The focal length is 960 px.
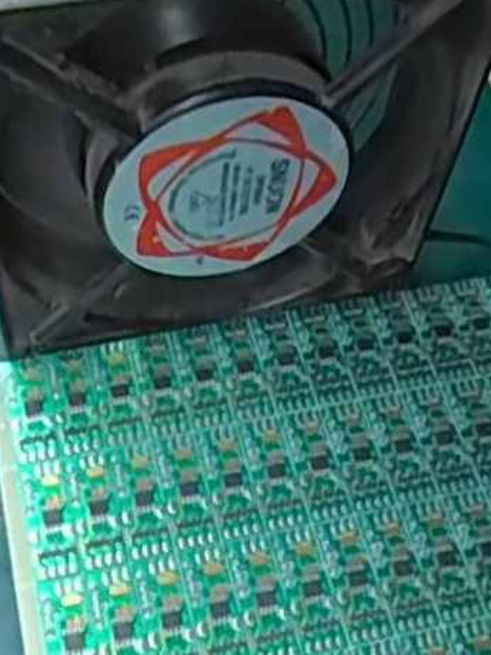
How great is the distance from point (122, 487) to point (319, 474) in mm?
53

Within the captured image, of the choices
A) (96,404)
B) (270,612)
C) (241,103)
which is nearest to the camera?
(241,103)

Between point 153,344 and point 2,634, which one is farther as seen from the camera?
point 153,344

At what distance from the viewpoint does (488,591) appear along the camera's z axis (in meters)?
0.247

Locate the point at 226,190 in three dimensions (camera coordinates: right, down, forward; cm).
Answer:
(-0.5, -3.3, 23.4)

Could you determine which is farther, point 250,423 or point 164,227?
point 250,423

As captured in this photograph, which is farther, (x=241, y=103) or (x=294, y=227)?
(x=294, y=227)

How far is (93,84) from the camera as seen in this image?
19.8 centimetres

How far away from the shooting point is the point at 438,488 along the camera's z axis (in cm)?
26.0

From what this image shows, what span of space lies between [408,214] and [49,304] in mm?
102

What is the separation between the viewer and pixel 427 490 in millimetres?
260

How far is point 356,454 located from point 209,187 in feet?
0.277

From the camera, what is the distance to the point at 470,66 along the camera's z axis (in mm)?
225

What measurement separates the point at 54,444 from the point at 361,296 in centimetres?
10.1

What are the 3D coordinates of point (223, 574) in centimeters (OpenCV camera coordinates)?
(-0.6, 6.2, 24.1)

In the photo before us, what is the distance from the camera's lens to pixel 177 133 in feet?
0.700

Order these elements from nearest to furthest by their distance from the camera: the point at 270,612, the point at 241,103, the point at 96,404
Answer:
1. the point at 241,103
2. the point at 270,612
3. the point at 96,404

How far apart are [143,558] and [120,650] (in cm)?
2.3

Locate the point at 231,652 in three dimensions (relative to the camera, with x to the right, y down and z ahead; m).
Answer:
(-0.003, 0.079, 0.231)

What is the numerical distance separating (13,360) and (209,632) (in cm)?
9.3

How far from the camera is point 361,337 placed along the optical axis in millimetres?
282

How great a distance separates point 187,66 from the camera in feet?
0.699

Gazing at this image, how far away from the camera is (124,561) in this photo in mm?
241
